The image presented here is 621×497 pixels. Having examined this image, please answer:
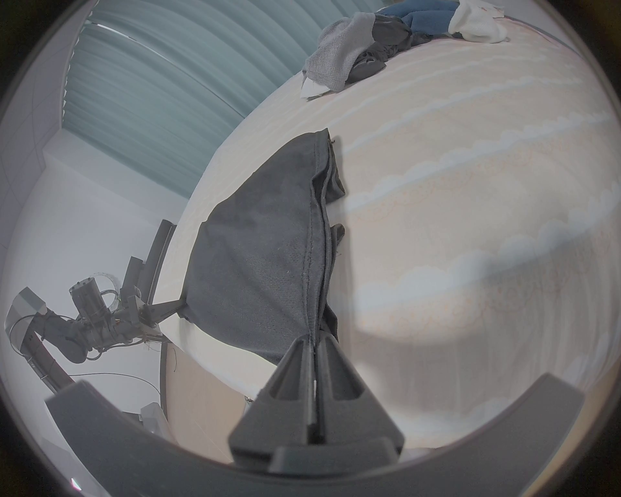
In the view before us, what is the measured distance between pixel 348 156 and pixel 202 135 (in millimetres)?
2006

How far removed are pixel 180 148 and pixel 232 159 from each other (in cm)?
172.2

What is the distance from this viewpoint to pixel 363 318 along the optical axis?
0.094 meters

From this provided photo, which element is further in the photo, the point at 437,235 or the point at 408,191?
the point at 408,191

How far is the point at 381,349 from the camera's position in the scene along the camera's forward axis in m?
0.081

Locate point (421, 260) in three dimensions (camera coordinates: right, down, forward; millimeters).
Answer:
(63, 6, 85)

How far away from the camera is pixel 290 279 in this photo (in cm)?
12.6

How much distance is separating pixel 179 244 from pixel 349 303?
771mm

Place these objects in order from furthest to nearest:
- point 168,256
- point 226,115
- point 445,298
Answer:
point 226,115
point 168,256
point 445,298

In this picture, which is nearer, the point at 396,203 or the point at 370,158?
the point at 396,203

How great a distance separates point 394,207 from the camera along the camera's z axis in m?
0.107

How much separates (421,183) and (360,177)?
52mm

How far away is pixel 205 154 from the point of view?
157.8 centimetres

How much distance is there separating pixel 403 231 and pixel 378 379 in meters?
0.089

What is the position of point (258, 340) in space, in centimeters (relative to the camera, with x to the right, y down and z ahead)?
(-4.4, 7.8, 12.9)

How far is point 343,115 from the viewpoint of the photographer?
192 mm

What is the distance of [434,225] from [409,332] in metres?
0.063

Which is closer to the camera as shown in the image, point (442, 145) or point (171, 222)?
point (442, 145)

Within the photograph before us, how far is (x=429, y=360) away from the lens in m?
0.064

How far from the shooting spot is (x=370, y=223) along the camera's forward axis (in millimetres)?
115

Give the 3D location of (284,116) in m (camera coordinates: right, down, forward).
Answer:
(-0.064, -0.333, 0.352)

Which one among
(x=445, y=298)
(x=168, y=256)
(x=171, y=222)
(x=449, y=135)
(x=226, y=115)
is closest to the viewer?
(x=445, y=298)

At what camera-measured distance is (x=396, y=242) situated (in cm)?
9.8
